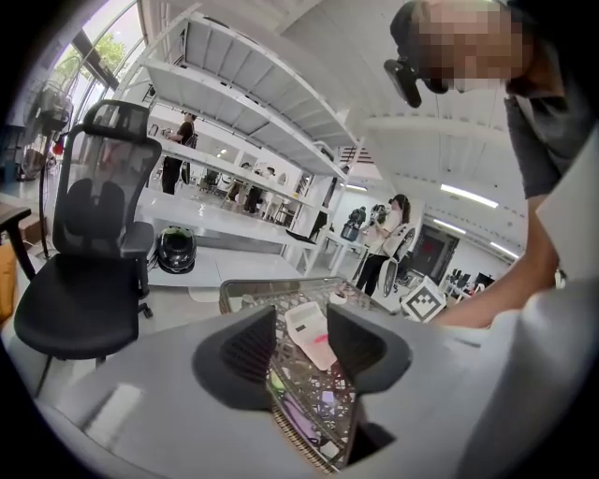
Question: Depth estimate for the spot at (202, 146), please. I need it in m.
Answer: 4.364 metres

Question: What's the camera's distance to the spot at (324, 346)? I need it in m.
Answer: 0.268 metres

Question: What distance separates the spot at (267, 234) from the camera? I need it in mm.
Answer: 1173 millimetres

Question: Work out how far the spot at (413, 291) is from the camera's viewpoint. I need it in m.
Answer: 0.226 metres

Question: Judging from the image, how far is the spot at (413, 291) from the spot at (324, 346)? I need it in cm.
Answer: 22.2 centimetres

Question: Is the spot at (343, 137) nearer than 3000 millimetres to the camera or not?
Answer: yes

